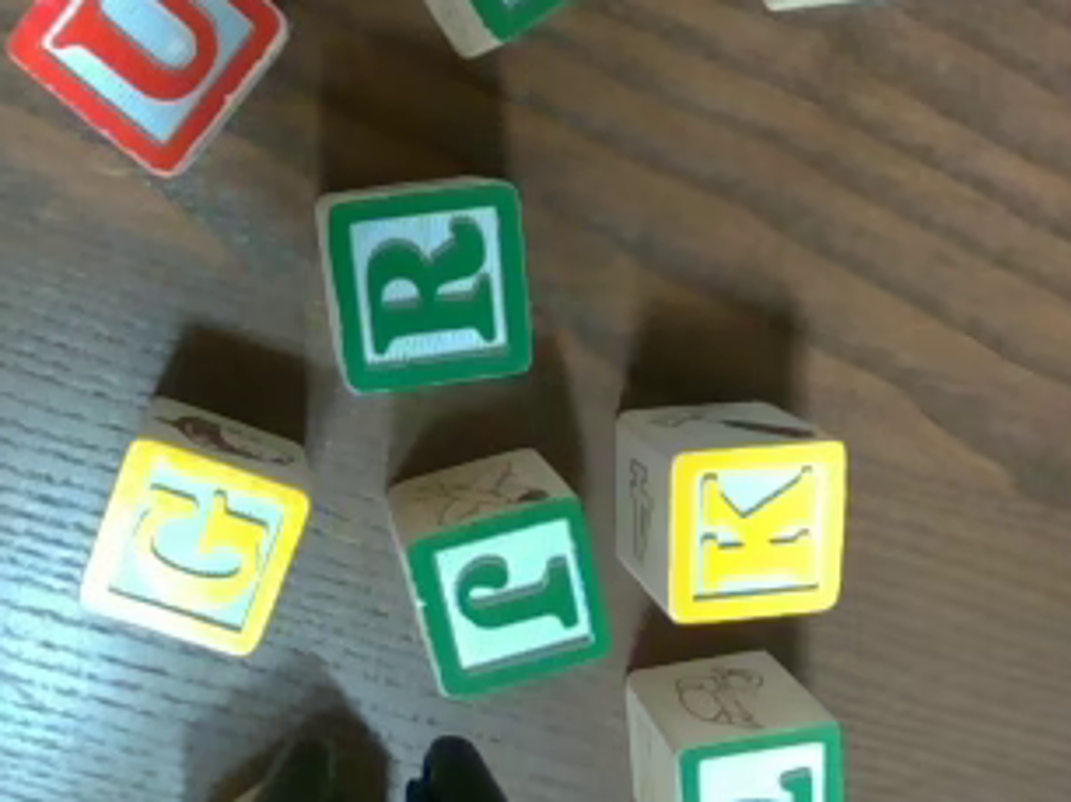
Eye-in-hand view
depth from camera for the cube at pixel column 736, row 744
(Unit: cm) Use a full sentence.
The distance between the lens and the cube at pixel column 736, row 744 is 19.8 cm.
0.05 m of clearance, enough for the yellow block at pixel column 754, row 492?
yes
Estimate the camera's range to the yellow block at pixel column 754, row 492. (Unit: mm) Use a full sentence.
The yellow block at pixel column 754, row 492 is at a depth of 187 mm.
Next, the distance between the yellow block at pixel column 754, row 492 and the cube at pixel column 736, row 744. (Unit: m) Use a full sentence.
distance from the yellow block at pixel column 754, row 492 to the cube at pixel column 736, row 744 is roughly 0.047 m
